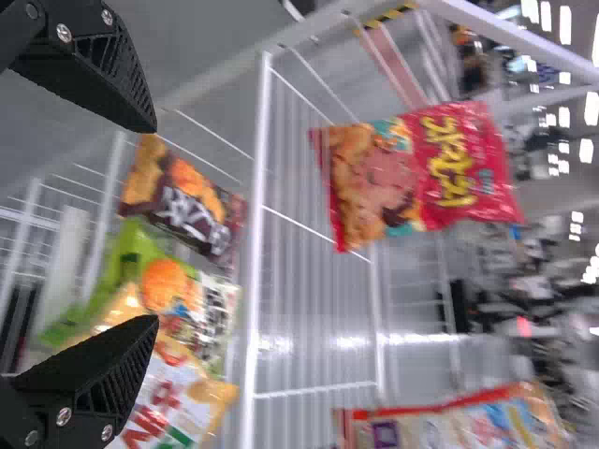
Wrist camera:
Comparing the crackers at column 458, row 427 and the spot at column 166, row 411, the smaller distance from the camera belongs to the crackers at column 458, row 427.
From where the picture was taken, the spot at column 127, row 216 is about 465 millimeters away.
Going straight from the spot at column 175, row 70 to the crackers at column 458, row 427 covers 1645 millimeters.
